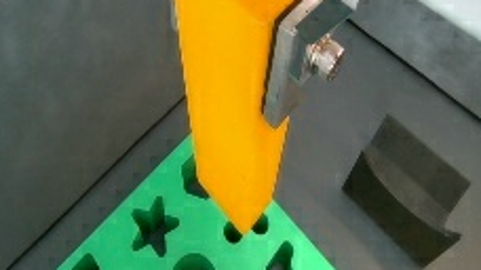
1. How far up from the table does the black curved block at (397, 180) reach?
Around 6.2cm
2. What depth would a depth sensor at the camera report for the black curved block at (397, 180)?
Around 45.9cm
